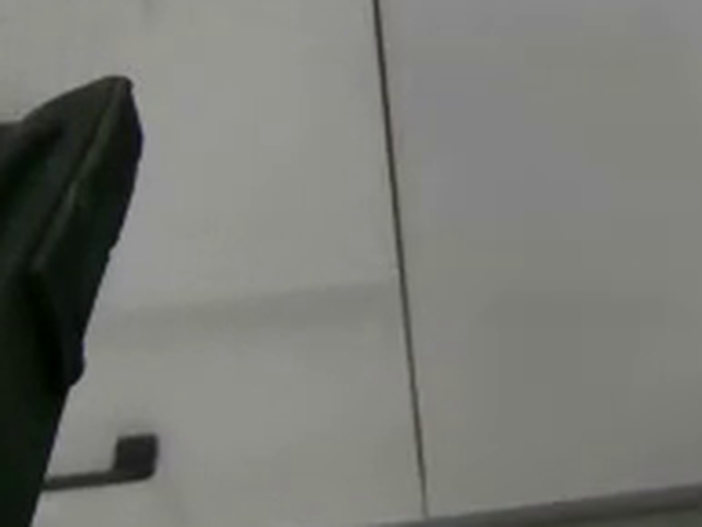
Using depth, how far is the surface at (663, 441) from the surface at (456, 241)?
21.0 centimetres.
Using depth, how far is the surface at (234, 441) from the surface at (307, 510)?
7.6 centimetres.
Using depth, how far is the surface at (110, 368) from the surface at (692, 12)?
31.8 centimetres.
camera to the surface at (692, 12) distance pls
46.8 centimetres.
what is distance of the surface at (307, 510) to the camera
69.3 centimetres.
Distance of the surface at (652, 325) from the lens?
60.1 centimetres.
